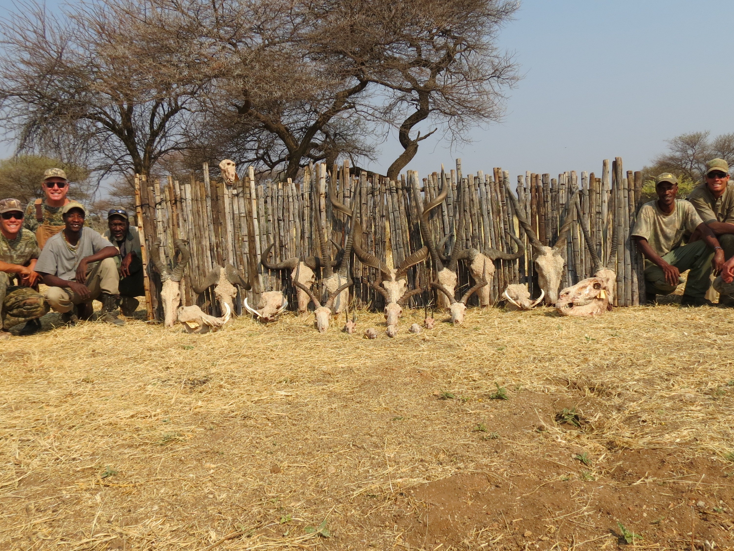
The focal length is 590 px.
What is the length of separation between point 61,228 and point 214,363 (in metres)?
3.66

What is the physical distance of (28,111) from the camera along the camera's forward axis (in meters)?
12.0

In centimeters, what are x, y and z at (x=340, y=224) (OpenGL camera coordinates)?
(-29, 57, -666)

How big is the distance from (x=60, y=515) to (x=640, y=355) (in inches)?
154

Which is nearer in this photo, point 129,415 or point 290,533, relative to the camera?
point 290,533

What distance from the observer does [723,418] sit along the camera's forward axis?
126 inches

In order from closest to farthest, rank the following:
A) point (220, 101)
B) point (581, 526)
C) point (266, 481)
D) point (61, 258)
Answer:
point (581, 526), point (266, 481), point (61, 258), point (220, 101)

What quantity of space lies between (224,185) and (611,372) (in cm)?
458

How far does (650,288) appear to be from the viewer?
6.30 meters

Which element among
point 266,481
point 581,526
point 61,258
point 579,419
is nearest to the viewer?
point 581,526

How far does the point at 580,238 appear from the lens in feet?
20.9

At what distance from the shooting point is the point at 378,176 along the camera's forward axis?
6.98 m

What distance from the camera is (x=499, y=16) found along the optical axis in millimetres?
13690

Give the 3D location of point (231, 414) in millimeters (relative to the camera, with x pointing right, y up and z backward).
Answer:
(-860, -883, -3756)

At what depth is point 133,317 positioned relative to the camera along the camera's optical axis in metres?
7.24

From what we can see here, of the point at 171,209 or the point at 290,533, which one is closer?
the point at 290,533

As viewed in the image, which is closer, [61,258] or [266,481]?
[266,481]

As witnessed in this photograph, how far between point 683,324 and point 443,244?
8.18 ft

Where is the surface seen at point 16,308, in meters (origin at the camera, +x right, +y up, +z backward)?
(-3.55, -0.33, -6.04)

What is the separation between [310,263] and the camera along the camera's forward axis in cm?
659

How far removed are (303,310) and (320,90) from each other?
22.3 feet

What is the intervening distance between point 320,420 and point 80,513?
4.47 feet

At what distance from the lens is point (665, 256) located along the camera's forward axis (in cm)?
614
